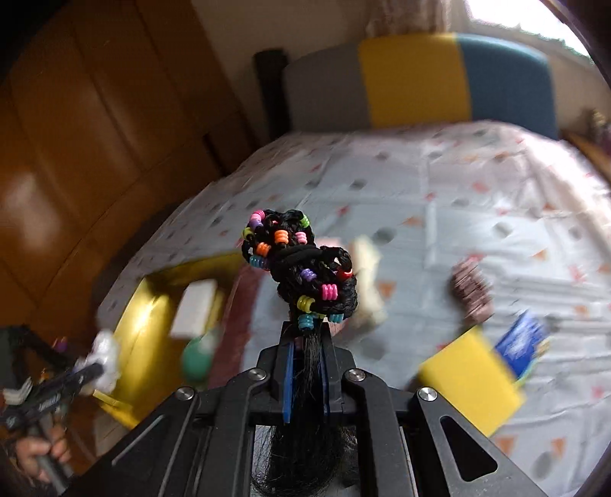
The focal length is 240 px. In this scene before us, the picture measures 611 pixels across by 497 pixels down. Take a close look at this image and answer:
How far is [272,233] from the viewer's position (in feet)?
0.405

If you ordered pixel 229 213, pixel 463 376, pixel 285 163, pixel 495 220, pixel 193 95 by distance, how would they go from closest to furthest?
pixel 463 376 → pixel 495 220 → pixel 229 213 → pixel 285 163 → pixel 193 95

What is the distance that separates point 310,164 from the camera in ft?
1.823

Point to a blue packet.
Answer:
[519, 340]

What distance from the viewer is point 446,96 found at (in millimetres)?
516

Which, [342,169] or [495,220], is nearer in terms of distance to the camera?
[495,220]

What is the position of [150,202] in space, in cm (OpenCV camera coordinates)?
(-71.4, -29.9, 89.7)

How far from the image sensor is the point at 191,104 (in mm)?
933

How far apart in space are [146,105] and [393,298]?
1.259m

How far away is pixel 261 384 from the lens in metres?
0.072

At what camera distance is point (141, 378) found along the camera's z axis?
0.286 metres

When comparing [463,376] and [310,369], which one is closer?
[310,369]

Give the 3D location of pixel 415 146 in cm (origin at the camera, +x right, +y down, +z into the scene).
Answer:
(28.8, -30.9, 49.8)

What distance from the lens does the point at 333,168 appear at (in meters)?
0.508

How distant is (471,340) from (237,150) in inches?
56.72

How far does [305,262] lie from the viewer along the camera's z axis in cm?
10.8

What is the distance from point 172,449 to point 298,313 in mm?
79

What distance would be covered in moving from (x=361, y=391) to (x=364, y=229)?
0.308 meters
